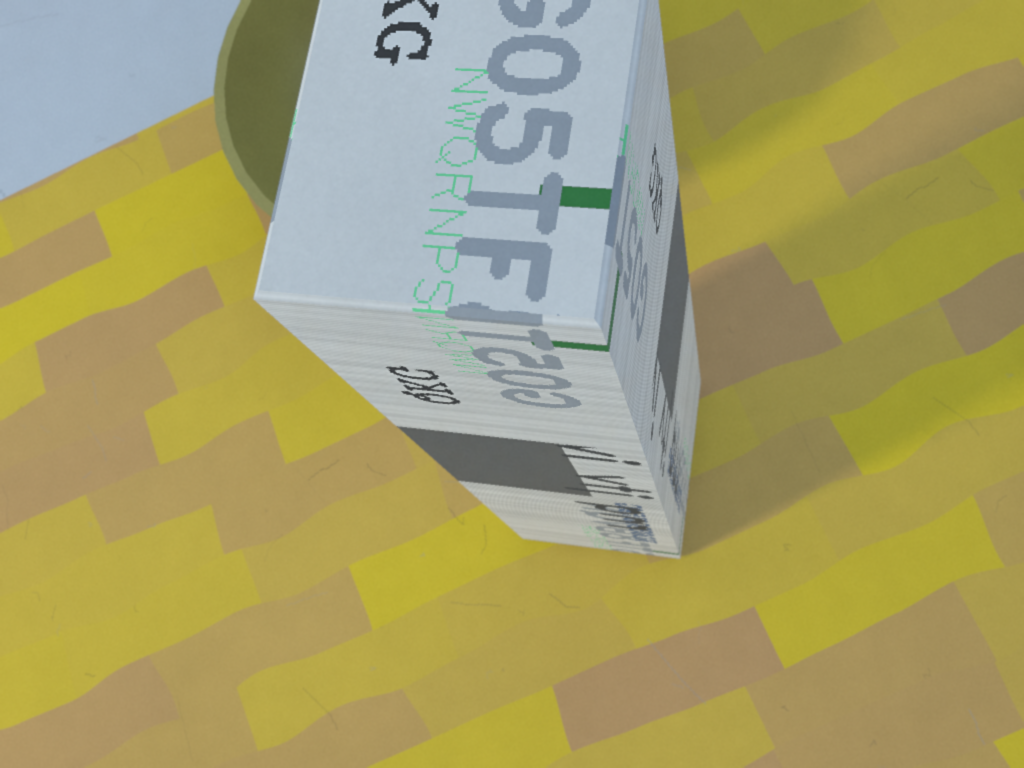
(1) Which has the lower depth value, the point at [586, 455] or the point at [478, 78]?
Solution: point at [478, 78]
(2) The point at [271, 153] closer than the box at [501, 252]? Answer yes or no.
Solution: No.
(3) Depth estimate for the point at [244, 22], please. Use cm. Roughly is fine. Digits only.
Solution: 31
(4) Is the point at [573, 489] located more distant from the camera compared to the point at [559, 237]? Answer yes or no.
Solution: Yes.
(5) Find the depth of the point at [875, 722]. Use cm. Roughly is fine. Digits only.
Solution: 27
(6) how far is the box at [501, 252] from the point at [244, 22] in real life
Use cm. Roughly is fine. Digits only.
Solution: 22
